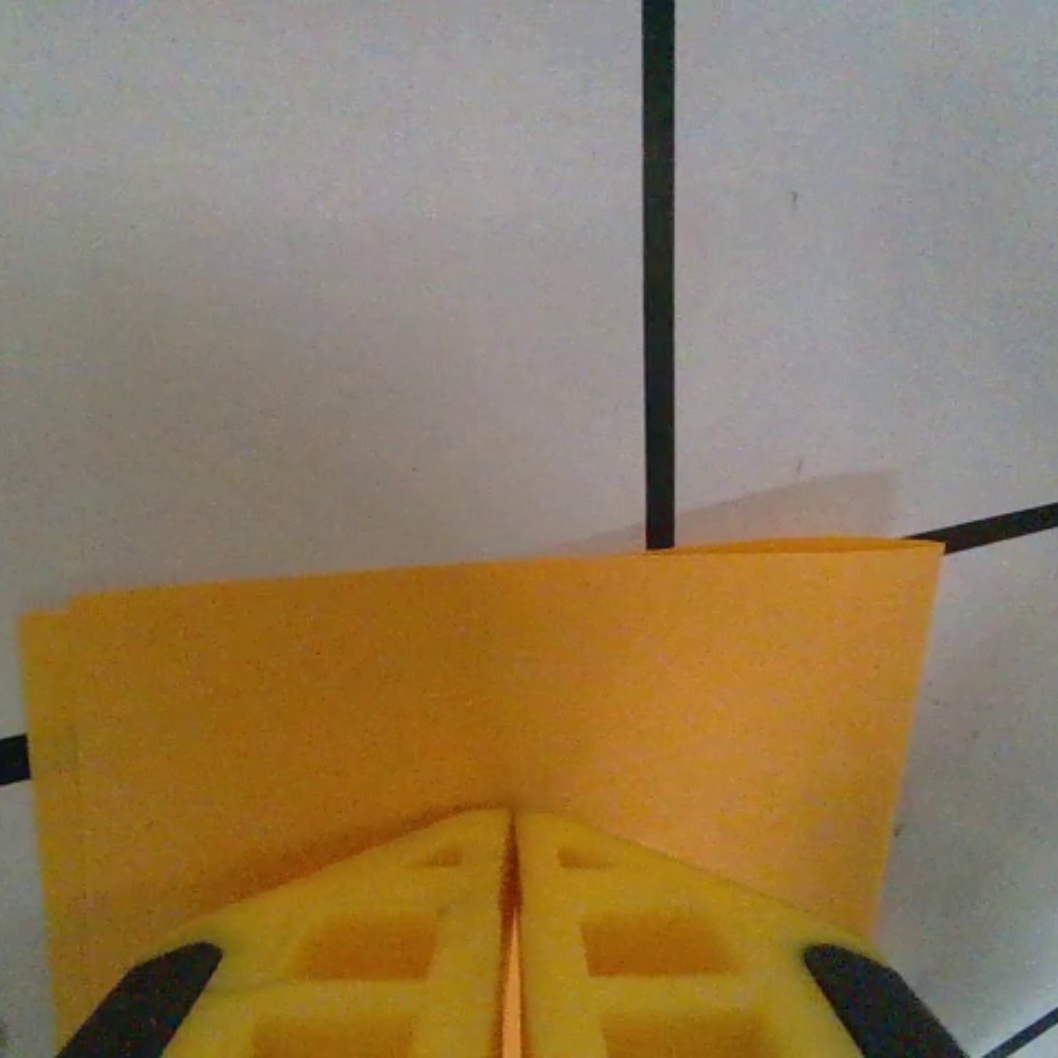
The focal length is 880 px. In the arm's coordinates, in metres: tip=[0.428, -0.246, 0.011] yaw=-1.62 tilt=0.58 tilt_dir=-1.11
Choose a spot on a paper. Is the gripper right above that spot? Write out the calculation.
Paper: at (704, 704)
Where the gripper would land: (507, 849)
Gap right in the image ≈ 0.022 m
Gap up in the image ≈ 0.014 m
Image right, in the arm's axes = (cos(yaw), sin(yaw)) = (cos(-1.62), sin(-1.62)) = (-0.049, -0.999)
Image up, in the arm's axes = (-sin(yaw), cos(yaw)) = (0.999, -0.049)
Move = gap right × image right + gap up × image up = 0.022 × (-0.049, -0.999) + 0.014 × (0.999, -0.049) = (0.013, -0.023) m
New position = tip + move = (0.428, -0.246) + (0.013, -0.023) = (0.441, -0.269) m
Distance to move = √(0.013² + (-0.023)²) = 0.026 m
Lined up (within 0.02 m)? 0.026 ≥ 0.02, so no
